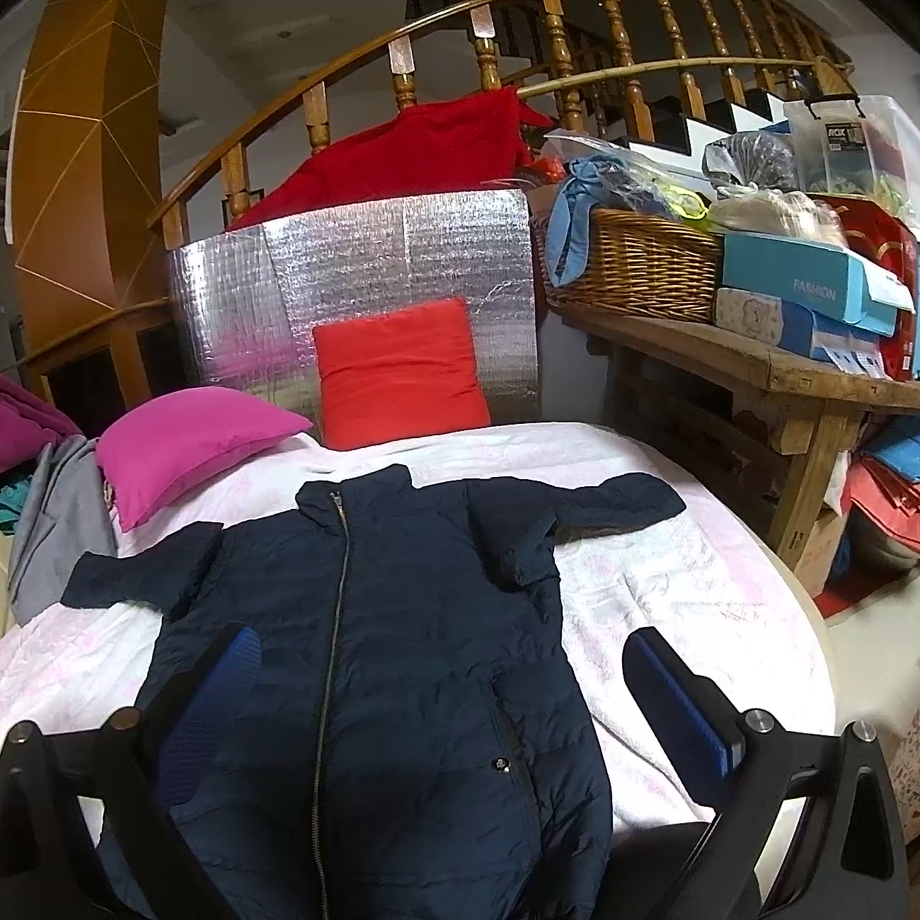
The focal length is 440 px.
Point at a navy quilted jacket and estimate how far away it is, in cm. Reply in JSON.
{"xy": [374, 638], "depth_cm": 41.9}
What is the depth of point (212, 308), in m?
0.99
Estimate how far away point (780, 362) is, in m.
0.40
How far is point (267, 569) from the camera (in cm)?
54.5
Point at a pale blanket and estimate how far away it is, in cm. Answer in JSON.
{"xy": [679, 566], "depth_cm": 47.4}
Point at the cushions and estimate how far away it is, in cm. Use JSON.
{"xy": [396, 368], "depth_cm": 101.3}
